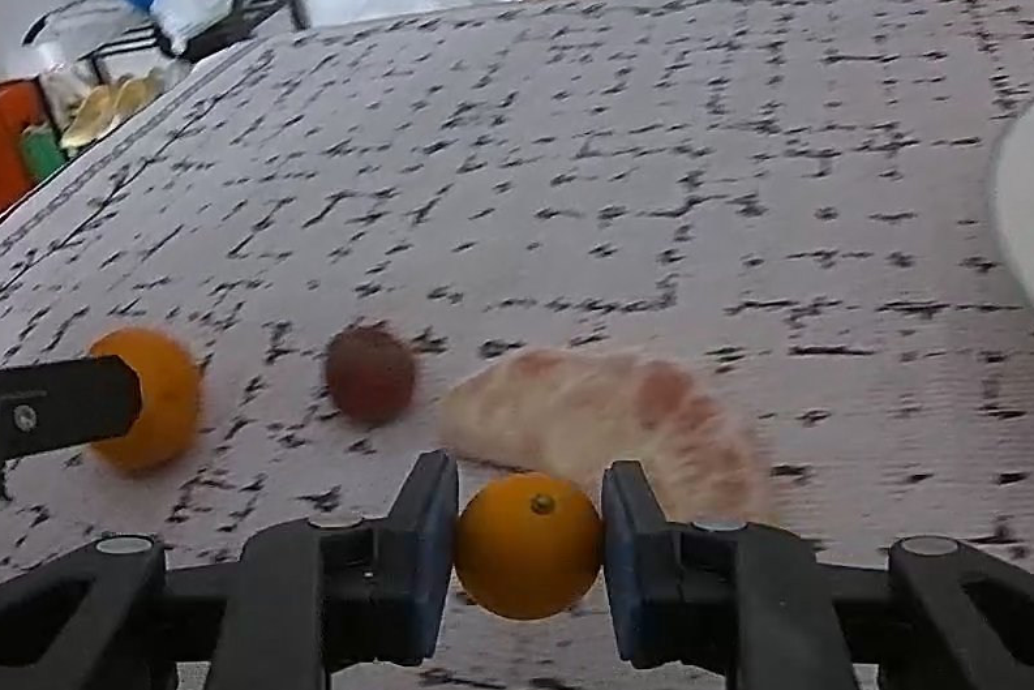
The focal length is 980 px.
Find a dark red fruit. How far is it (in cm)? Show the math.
Pixel: (367, 364)
Edge pixels: (370, 325), (370, 425)
Size in the image = 425 - 325 = 100 px
Physical size: about 2.6 cm
Depth = focal length * physical size / size in the image = 980 * 2.6 / 100 = 25.5 cm
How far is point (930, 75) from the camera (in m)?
0.350
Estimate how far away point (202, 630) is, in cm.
8.4
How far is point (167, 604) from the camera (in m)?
0.083
